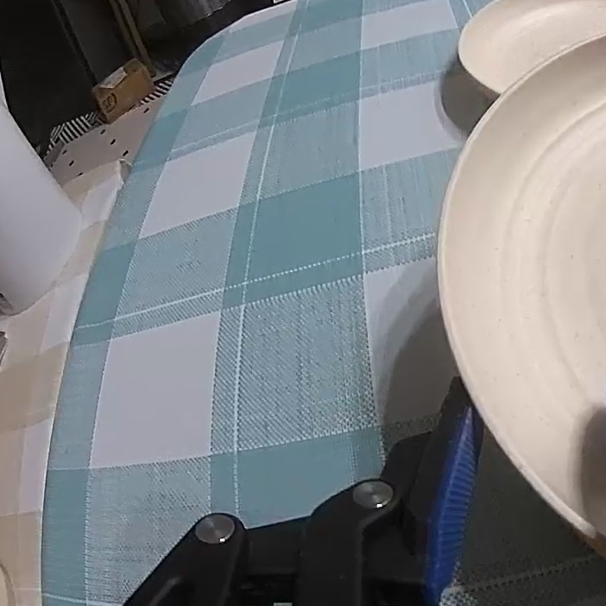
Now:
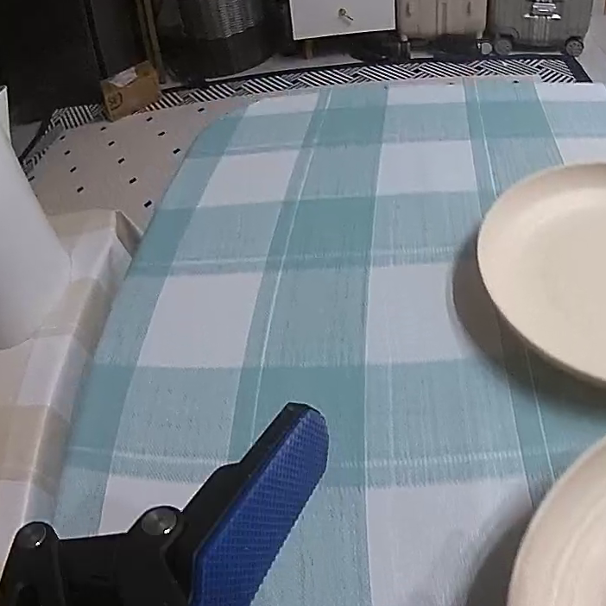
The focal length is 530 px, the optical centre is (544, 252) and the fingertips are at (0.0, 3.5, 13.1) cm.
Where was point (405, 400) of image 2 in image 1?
[400, 191]
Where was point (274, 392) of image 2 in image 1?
[271, 215]
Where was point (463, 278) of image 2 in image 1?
[450, 90]
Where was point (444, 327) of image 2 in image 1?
[435, 128]
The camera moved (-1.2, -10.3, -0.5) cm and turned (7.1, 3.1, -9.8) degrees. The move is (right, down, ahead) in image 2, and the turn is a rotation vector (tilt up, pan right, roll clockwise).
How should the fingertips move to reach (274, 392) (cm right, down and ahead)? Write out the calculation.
Same point in image 1: (271, 215)
Lens distortion: too large to triangulate
Estimated depth ≈ 29.0 cm
Right of the camera ≈ -16.7 cm
Down from the camera ≈ 8.7 cm
Offset = (right, down, depth) − fingertips = (-16.7, 8.7, 29.0) − (0.0, 3.5, 13.1) = (-16.7, 5.2, 15.9) cm
Between the fingers? no
